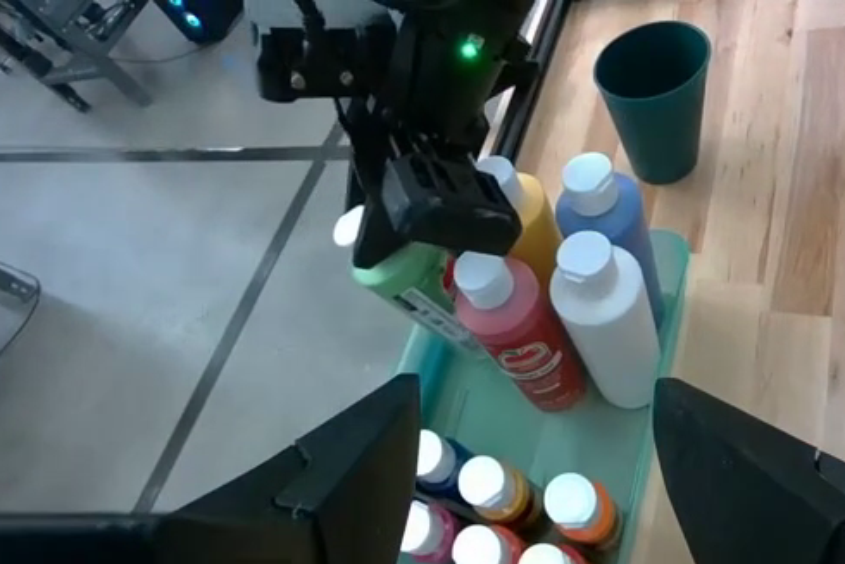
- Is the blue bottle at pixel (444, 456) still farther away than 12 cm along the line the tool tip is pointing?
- yep
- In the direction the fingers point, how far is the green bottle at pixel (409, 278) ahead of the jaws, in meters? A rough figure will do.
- ~0.21 m
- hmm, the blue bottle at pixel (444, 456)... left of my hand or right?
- left
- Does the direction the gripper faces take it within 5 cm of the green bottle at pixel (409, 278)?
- nope
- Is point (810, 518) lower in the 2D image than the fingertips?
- yep
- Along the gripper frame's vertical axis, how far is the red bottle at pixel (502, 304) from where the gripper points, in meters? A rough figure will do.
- 0.04 m down
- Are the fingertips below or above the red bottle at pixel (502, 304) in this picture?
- below
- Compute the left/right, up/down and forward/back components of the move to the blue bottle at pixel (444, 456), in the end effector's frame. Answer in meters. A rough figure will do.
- 0.04 m left, 0.13 m down, 0.18 m forward
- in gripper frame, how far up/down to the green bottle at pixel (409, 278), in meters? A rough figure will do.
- 0.03 m down
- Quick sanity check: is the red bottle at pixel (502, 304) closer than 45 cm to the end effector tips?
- yep
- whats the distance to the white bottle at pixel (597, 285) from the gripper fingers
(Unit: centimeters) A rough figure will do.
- ~17 cm
